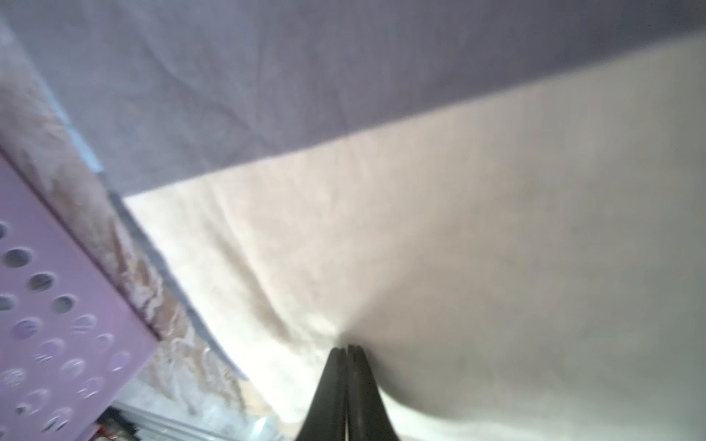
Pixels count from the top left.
In terms of distance from the camera, by what margin does the point at [146, 400] exceed the point at [330, 415] in millimetres? Format: JSON
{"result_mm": 204}
Is the point at [156, 120] less than 50 mm away from where the picture was taken? Format: JSON
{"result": false}
Which is further into the scene, the point at [328, 409] or the point at [189, 241]? Format: JSON
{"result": "point at [189, 241]"}
Checking: how far is the point at [230, 271] from my camera right now in millimetres? Format: JSON
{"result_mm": 93}
In this picture, how far from the camera is the point at [267, 204] in millimetres? Format: JSON
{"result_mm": 73}
